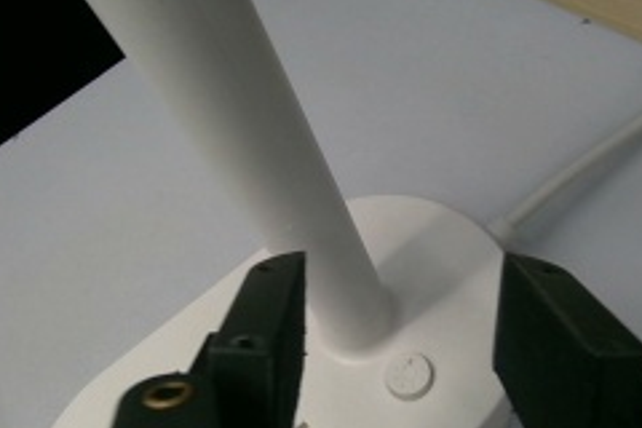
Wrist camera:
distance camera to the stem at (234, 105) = 99 millimetres
